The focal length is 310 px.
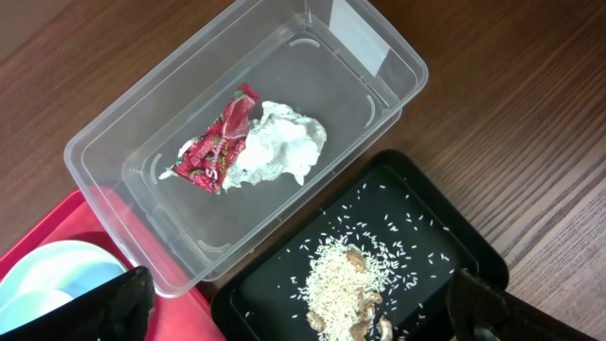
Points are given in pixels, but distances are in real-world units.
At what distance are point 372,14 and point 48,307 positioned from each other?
1.560 feet

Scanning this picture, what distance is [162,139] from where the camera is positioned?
1.266 feet

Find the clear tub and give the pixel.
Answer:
[124,142]

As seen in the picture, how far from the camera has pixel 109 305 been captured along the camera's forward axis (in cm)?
7.3

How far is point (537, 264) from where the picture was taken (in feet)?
1.114

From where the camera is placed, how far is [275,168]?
358 millimetres

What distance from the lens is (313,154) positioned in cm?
35.6

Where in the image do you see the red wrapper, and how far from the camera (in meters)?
[217, 147], 0.346 meters

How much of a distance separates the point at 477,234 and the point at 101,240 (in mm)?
434

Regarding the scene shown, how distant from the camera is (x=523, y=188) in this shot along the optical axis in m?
0.354

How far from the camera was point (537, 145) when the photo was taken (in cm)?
36.1

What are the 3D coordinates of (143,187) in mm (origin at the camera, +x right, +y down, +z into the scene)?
(-194, 22, 379)

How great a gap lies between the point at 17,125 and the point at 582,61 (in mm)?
733

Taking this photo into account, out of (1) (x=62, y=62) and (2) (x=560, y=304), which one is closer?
(2) (x=560, y=304)

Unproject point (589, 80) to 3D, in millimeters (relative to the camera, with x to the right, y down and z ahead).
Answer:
(350, -108, 369)

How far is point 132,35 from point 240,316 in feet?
1.300

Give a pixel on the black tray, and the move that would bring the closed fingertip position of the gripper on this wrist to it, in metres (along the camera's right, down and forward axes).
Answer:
(445, 236), offset (0.167, 0.042, 0.256)

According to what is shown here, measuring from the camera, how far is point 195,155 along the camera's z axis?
13.15 inches

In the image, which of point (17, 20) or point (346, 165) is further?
point (17, 20)

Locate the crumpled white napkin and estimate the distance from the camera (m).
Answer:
[279,147], 0.356 m
